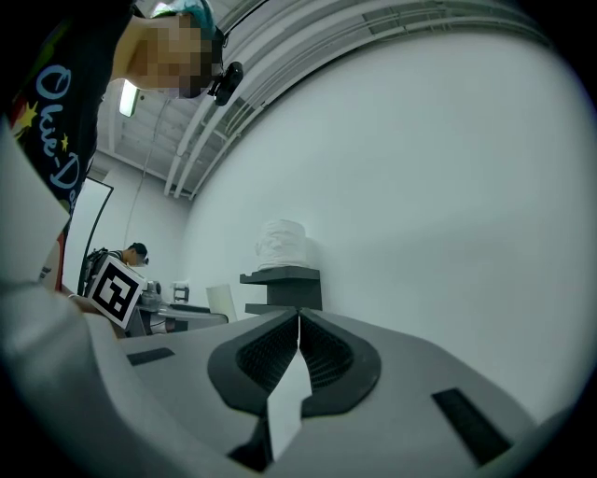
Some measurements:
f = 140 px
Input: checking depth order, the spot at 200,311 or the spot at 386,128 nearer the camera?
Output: The spot at 200,311.
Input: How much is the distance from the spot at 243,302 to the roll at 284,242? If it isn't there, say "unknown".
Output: Around 30.6 cm.
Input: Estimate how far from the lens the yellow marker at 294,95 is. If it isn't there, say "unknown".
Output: unknown
